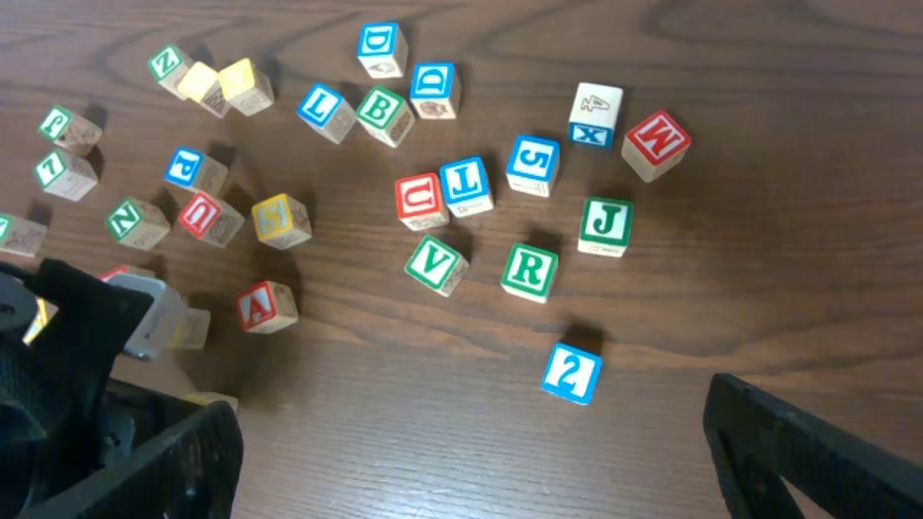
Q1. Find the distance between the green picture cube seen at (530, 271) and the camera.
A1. Approximately 12 inches.

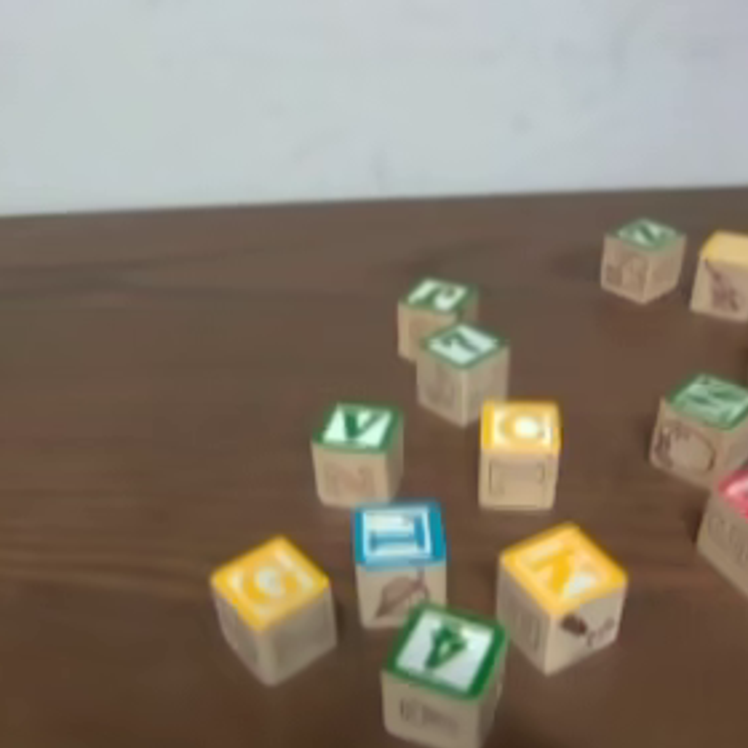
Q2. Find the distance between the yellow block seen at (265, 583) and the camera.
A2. Approximately 11 inches.

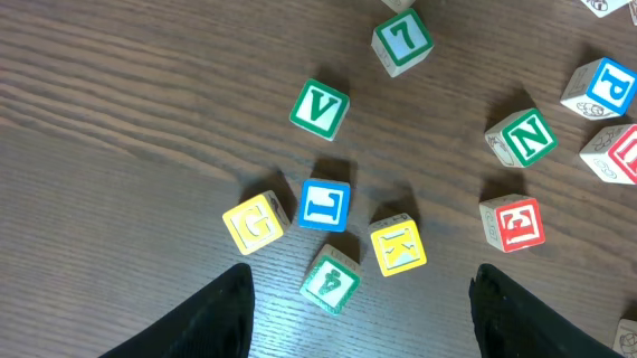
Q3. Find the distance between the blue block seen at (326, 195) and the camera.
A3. Approximately 9 inches.

